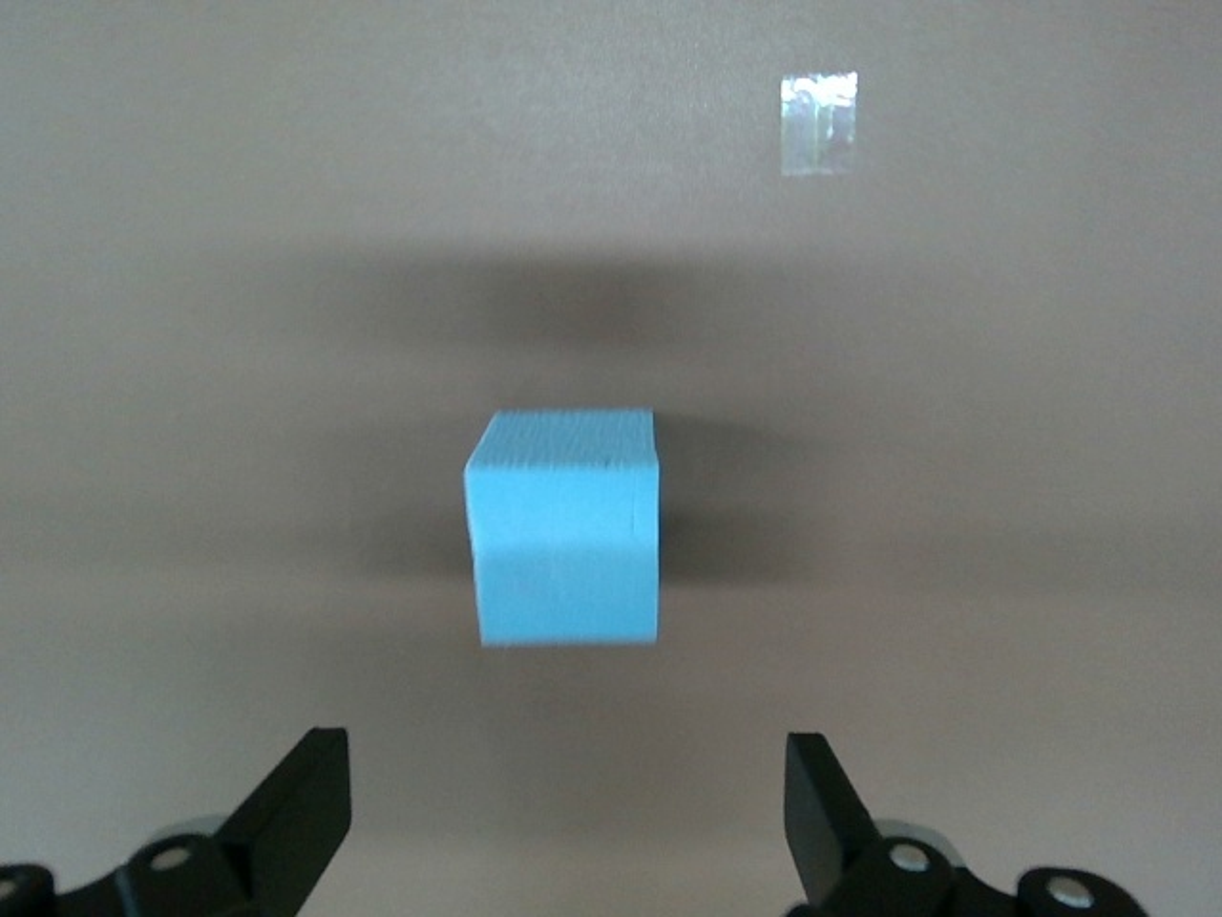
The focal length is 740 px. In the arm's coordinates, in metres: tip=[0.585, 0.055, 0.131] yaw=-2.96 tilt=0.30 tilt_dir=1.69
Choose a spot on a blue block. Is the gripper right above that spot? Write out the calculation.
Blue block: at (562, 482)
Where the gripper would land: (586, 582)
Gap right in the image ≈ -0.006 m
Gap up in the image ≈ 0.034 m
Image right, in the arm's axes = (cos(yaw), sin(yaw)) = (cos(-2.96), sin(-2.96)) = (-0.984, -0.181)
Image up, in the arm's axes = (-sin(yaw), cos(yaw)) = (0.181, -0.984)
Move = gap right × image right + gap up × image up = -0.006 × (-0.984, -0.181) + 0.034 × (0.181, -0.984) = (0.012, -0.032) m
Target = tip + move = (0.585, 0.055) + (0.012, -0.032) = (0.597, 0.023) m
Distance to move = √(0.012² + (-0.032)²) = 0.034 m
Lined up (within 0.02 m)? 0.034 ≥ 0.02, so no
